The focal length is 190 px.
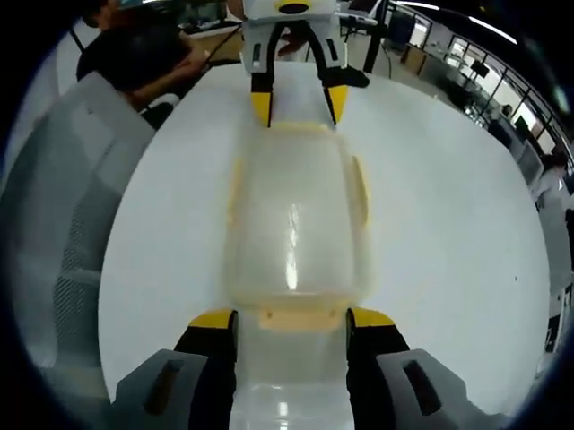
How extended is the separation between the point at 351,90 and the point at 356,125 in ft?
0.395

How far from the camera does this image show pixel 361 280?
13.5 cm

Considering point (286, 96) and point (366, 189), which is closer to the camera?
point (366, 189)

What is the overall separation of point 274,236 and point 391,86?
44.2 centimetres

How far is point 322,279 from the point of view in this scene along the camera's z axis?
13.5 centimetres

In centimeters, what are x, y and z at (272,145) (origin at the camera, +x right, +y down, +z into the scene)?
(-1.9, -8.0, 19.1)

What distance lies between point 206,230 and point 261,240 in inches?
1.89

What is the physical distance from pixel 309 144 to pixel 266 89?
0.078 m

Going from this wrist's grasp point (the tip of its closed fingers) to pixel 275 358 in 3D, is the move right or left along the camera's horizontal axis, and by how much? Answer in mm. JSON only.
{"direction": "left", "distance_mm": 22}

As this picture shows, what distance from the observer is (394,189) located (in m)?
0.175

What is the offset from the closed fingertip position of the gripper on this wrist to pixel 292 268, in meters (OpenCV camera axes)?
(-0.010, -0.020, 0.010)

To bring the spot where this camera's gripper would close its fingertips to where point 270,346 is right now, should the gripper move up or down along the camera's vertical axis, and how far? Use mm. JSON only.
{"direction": "down", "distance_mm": 34}

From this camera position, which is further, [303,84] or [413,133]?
[303,84]

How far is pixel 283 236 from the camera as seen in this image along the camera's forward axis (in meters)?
0.148

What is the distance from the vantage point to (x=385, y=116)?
238 millimetres

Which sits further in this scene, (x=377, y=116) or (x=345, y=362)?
(x=377, y=116)

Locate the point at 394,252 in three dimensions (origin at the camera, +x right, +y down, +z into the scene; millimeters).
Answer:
(90, 28, 146)

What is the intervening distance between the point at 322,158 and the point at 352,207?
0.062 metres

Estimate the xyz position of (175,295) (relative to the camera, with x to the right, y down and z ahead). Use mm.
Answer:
(-92, 60, 122)

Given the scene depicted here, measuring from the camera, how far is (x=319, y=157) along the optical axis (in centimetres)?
18.6

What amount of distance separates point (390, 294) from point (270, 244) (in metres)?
0.107

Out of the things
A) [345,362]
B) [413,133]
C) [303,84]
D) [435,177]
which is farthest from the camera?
[303,84]

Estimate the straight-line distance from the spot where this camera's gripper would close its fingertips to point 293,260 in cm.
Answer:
3.0

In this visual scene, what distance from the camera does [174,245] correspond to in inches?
5.52

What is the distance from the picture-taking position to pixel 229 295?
0.416 ft

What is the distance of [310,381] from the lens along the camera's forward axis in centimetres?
10.0

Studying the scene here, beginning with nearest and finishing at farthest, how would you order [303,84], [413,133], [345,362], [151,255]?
[345,362], [151,255], [413,133], [303,84]
